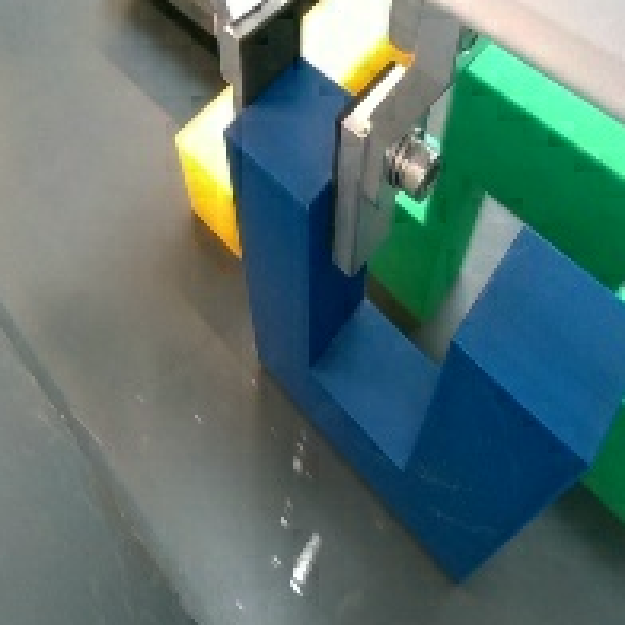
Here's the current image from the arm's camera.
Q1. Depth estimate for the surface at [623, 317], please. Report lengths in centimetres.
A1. 10.8 cm

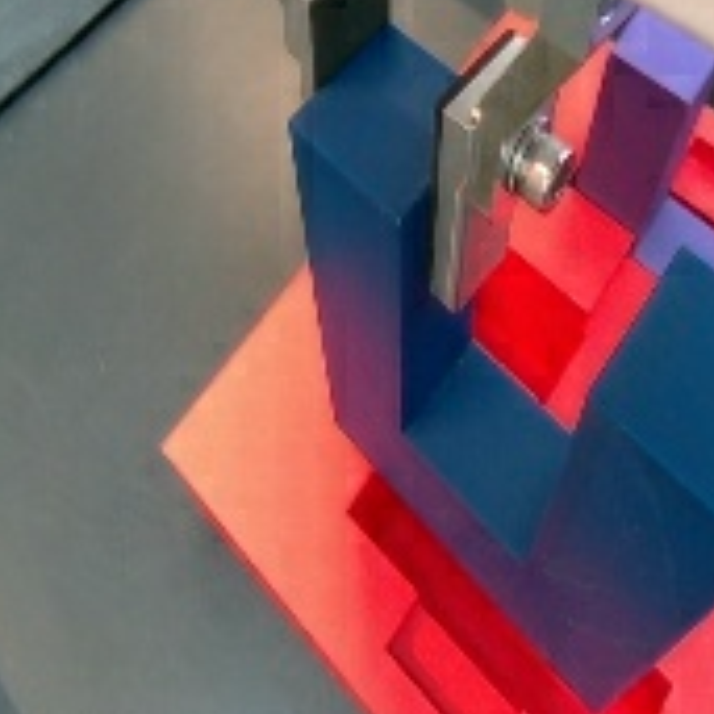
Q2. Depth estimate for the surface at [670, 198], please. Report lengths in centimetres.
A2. 27.1 cm

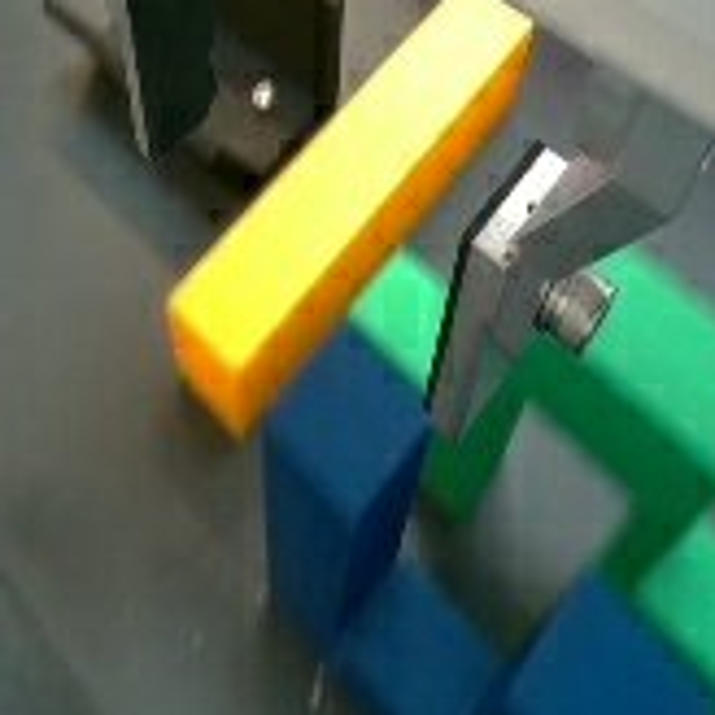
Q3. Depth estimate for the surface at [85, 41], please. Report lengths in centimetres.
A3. 31.7 cm

